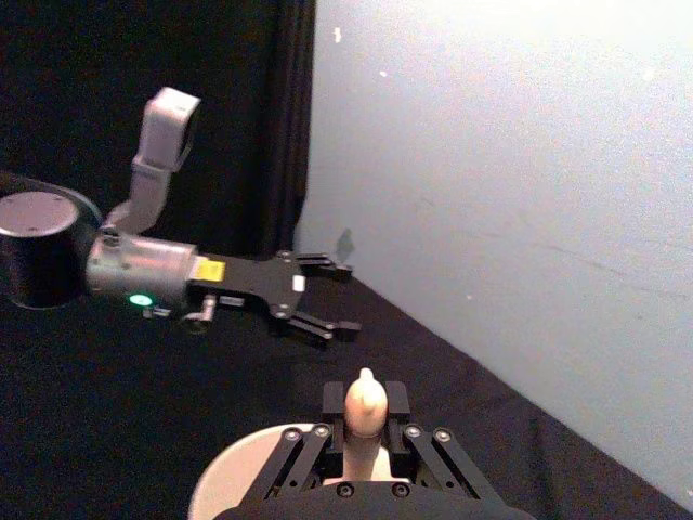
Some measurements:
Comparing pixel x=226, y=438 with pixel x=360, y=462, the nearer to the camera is pixel x=360, y=462.
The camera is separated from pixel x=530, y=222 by 495 mm.
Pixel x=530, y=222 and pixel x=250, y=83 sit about 693 mm from each other.
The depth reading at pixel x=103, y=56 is 793 mm.
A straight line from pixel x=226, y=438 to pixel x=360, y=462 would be 257 mm long.
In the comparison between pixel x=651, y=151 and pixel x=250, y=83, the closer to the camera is pixel x=651, y=151.
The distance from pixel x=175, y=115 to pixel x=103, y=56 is 701 mm.
